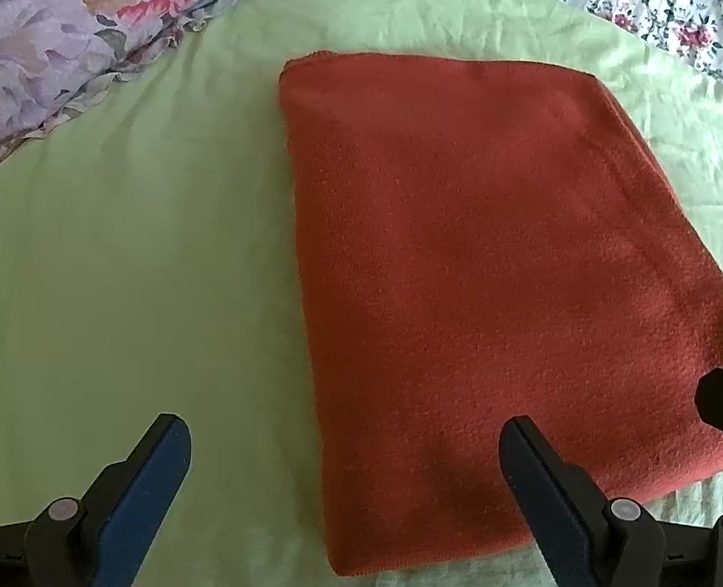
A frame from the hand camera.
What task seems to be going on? A gripper seems to be folding or handling a piece of fabric.
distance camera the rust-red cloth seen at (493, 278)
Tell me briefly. Somewhere near 7.0 inches.
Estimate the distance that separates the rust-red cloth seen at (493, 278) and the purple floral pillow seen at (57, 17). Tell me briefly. Looks like 14.9 inches.
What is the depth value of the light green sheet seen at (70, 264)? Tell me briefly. Estimated at 8.2 inches.
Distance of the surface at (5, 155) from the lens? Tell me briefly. Its depth is about 10.0 inches.
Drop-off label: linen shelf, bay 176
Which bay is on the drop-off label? The label says bay 176.
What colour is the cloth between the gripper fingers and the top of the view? The cloth is rust red.
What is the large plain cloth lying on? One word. Sheet
